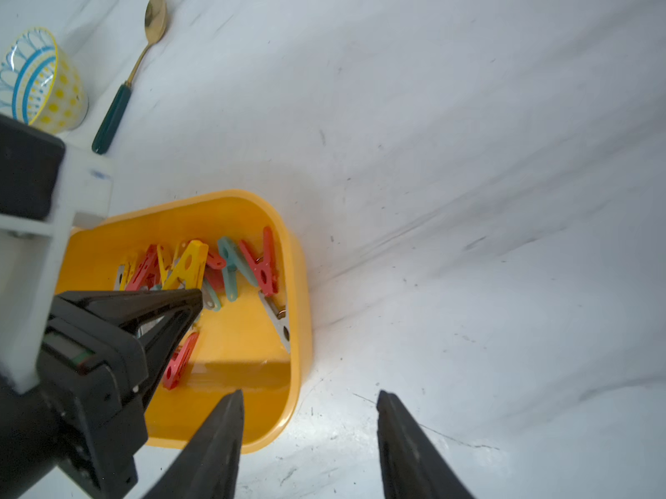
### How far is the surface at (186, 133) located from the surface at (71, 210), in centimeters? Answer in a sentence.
In the real scene, the surface at (186, 133) and the surface at (71, 210) are separated by 23.1 centimeters, point to point.

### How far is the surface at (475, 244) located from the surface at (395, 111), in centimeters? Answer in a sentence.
In the real scene, the surface at (475, 244) and the surface at (395, 111) are separated by 11.8 centimeters, point to point.

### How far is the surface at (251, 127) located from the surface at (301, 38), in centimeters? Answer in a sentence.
In the real scene, the surface at (251, 127) and the surface at (301, 38) are separated by 9.2 centimeters, point to point.

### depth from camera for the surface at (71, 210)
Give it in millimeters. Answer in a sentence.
In this image, the depth of the surface at (71, 210) is roughly 98 millimeters.

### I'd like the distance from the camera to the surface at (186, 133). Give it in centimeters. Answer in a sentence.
From the viewpoint of this photo, the surface at (186, 133) is 29.4 centimeters away.

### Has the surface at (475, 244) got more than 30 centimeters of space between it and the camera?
no

